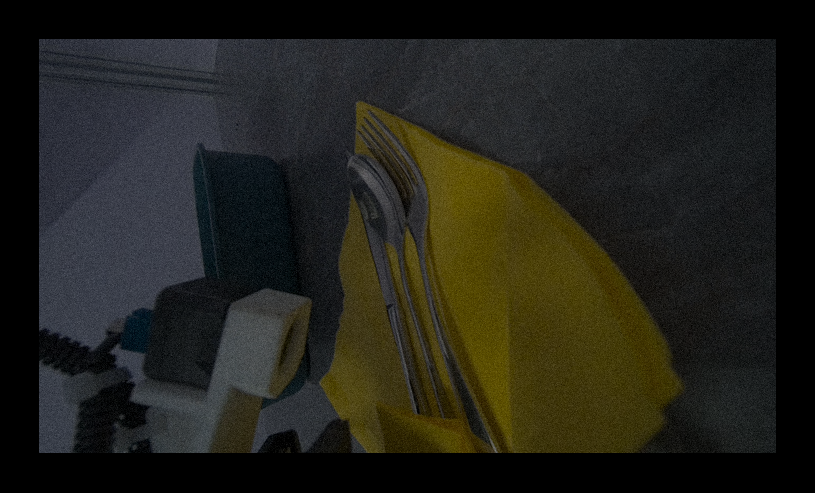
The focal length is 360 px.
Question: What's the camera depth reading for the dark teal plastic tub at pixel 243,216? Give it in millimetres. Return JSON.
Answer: {"result_mm": 298}

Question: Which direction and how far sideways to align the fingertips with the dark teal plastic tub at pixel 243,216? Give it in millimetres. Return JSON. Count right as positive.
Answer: {"right_mm": -158}

